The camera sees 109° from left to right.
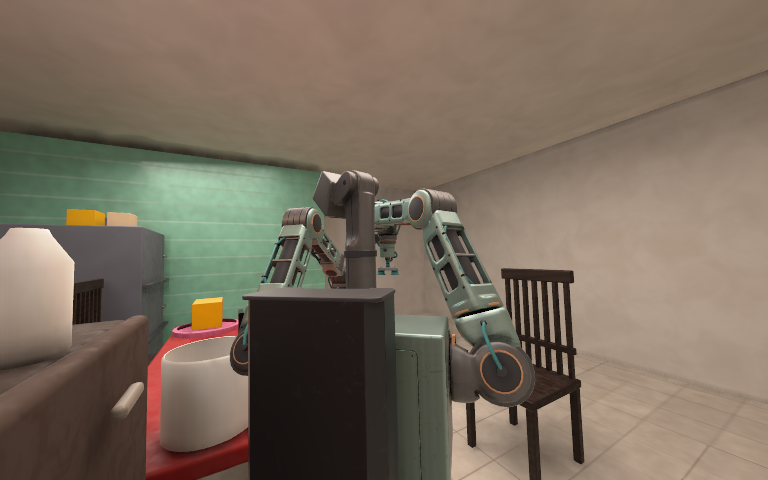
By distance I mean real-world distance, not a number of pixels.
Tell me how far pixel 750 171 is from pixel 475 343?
3508mm

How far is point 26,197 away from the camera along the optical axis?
2.736 m

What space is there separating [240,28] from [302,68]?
45.9 centimetres

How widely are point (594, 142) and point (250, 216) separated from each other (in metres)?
4.434

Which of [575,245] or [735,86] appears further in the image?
[575,245]

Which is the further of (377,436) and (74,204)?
(74,204)

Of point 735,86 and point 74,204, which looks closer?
point 735,86

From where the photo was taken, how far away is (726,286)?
7.867 ft

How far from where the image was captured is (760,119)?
224.8 cm

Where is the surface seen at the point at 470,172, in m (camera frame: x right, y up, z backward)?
(1.526, 1.191, -4.830)

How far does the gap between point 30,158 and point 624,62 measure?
546.7 cm

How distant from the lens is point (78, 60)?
191.1cm

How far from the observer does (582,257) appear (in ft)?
11.065

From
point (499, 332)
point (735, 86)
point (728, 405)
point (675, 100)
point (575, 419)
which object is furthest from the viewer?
point (675, 100)

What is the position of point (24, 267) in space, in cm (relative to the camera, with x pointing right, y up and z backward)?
(-49.1, -3.8, -37.4)

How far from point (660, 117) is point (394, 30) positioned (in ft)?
9.585

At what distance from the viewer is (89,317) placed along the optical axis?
202.5 cm

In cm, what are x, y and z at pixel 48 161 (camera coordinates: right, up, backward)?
(-346.2, 81.0, -282.6)

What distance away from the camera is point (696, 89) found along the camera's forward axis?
8.091 feet

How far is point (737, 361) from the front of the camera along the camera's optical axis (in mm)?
2345

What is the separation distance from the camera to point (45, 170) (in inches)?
110.69

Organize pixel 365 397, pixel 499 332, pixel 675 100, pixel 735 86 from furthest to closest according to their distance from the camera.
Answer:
pixel 675 100 > pixel 735 86 > pixel 499 332 > pixel 365 397

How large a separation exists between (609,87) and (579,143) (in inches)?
43.82
